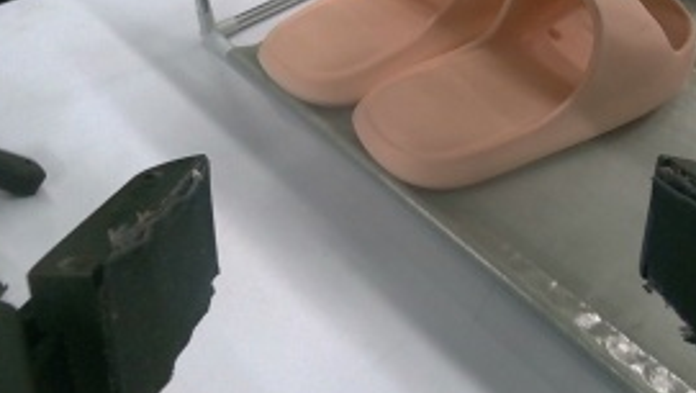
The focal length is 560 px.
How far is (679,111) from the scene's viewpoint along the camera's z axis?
13.91 inches

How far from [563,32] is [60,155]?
339mm

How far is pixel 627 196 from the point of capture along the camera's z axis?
313 millimetres

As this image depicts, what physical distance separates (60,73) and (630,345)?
1.306 feet

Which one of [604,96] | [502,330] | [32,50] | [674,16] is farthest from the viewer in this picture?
[32,50]

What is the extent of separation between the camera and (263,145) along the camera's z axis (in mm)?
352

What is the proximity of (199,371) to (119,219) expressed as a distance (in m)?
0.208

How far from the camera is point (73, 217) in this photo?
12.74 inches

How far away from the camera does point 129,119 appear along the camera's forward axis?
37.0 centimetres

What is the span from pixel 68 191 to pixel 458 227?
226mm

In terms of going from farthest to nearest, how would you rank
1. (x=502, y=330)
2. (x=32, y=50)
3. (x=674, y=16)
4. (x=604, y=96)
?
(x=32, y=50) → (x=674, y=16) → (x=604, y=96) → (x=502, y=330)

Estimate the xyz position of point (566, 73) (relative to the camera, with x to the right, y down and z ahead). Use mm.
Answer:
(143, -81, 352)

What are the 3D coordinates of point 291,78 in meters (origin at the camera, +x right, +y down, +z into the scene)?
(-0.035, -0.075, 0.349)

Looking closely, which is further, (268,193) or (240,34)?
(240,34)

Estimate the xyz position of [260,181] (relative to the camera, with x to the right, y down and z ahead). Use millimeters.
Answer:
(-51, -10, 334)

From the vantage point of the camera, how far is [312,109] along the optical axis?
1.175 feet

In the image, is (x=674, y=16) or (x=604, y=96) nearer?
(x=604, y=96)

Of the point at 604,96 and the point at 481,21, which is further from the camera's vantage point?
the point at 481,21

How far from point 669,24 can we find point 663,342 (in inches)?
9.01

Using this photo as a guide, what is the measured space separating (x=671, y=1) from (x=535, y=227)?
20.3cm

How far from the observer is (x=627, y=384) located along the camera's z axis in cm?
24.8

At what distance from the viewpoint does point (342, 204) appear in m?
0.322

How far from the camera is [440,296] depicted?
28.5 centimetres
